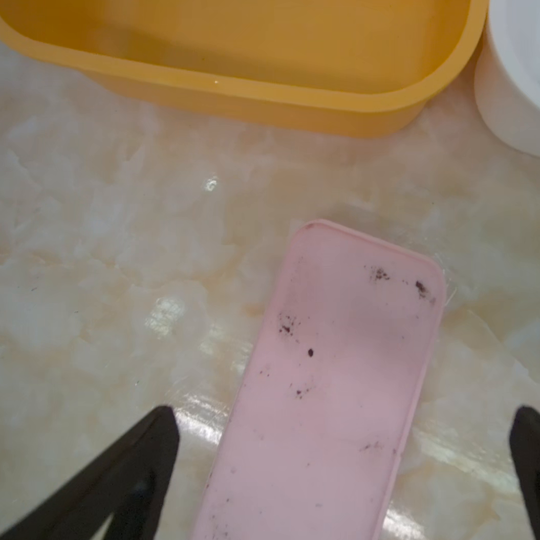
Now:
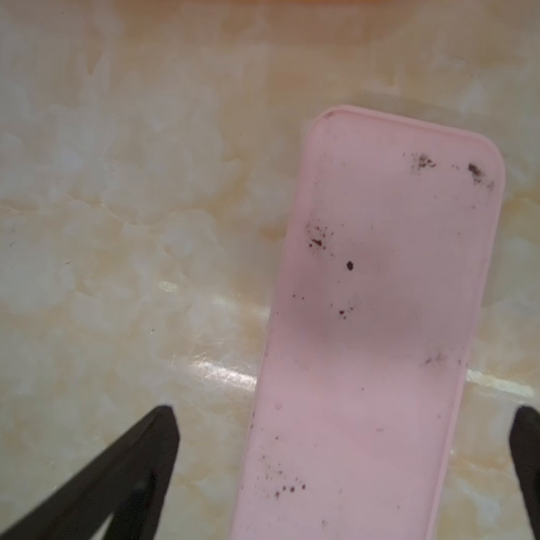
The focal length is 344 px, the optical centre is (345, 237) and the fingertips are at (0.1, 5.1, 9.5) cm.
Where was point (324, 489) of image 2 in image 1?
out of view
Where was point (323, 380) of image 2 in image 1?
[276, 451]
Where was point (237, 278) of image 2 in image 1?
[217, 345]
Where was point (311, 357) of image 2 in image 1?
[268, 428]
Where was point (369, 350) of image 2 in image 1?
[317, 430]
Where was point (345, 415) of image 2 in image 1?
[290, 487]
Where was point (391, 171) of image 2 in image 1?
[353, 278]
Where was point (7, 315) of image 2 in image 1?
[16, 350]
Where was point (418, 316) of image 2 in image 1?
[362, 405]
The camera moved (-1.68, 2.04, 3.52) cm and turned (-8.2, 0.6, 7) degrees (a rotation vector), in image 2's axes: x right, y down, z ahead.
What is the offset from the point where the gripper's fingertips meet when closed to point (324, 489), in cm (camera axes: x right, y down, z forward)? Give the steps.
Same point in image 1: out of view, so can't triangulate
Estimated depth: about 15.5 cm
Right of the camera: about -1.0 cm
Down from the camera: about 10.6 cm
Offset = (right, down, depth) - fingertips = (-1.0, 10.6, 15.5) - (0.1, 5.1, 9.5) = (-1.1, 5.5, 6.0) cm
If I closed now, would that point be between the fingertips? no
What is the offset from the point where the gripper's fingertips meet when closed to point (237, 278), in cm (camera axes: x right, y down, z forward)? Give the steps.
Same point in image 1: (217, 345)
Lens distortion: small, but non-square pixels can throw off triangulation
Estimated depth: about 18.3 cm
Right of the camera: about -5.8 cm
Down from the camera: about 2.0 cm
Offset = (right, down, depth) - fingertips = (-5.8, 2.0, 18.3) - (0.1, 5.1, 9.5) = (-5.9, -3.1, 8.8) cm
If I closed now, would that point be between the fingertips? no
